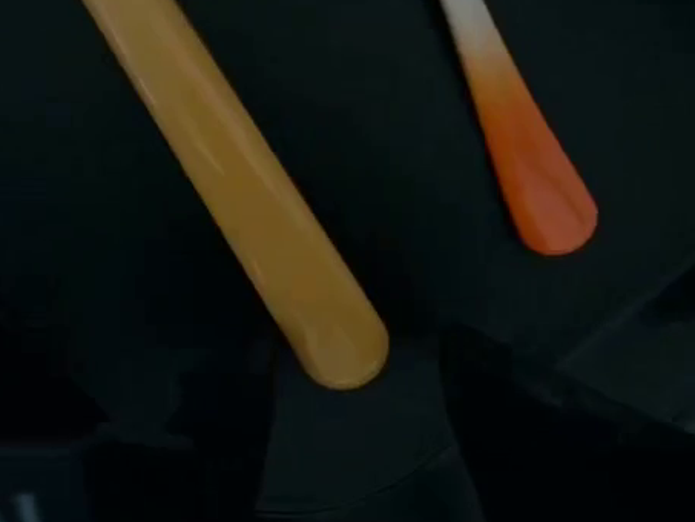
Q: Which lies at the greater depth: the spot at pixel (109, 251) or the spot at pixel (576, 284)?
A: spot at pixel (576, 284)
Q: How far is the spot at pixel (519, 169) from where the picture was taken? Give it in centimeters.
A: 10.3
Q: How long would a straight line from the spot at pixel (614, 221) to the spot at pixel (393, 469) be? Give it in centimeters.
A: 7.8
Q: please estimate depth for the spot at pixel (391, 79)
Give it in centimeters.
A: 10.0
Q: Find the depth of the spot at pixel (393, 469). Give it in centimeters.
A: 12.1
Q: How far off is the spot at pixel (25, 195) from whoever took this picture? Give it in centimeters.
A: 9.2
